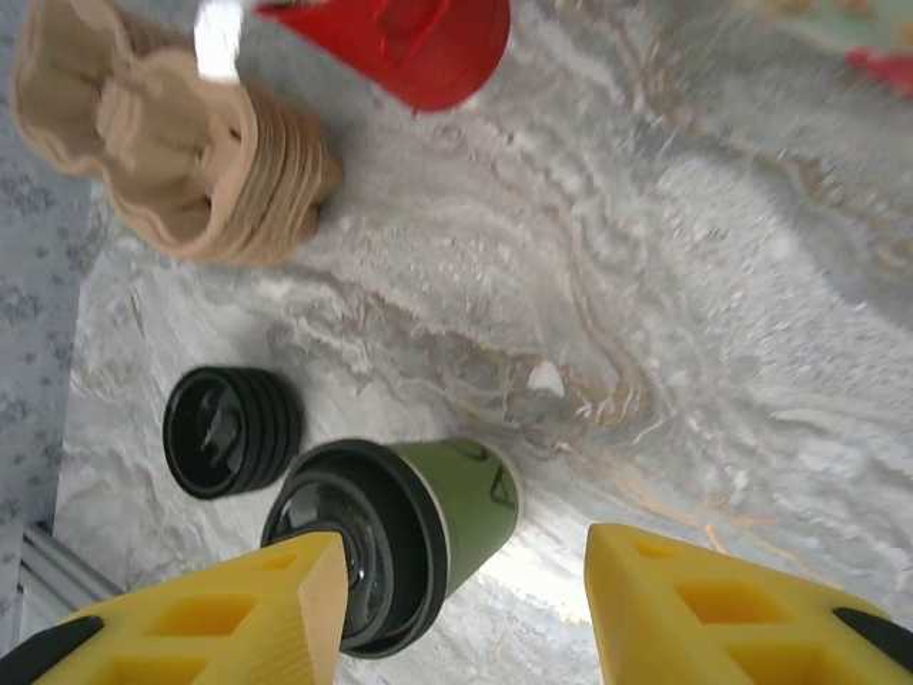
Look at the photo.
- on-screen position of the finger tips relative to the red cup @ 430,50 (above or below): Below.
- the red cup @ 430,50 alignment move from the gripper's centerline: 1 cm left; 9 cm up.
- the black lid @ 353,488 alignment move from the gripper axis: 4 cm left; 7 cm down.
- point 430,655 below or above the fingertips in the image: Below.
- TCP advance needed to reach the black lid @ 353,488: 10 cm.
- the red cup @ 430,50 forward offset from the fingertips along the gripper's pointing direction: 25 cm.
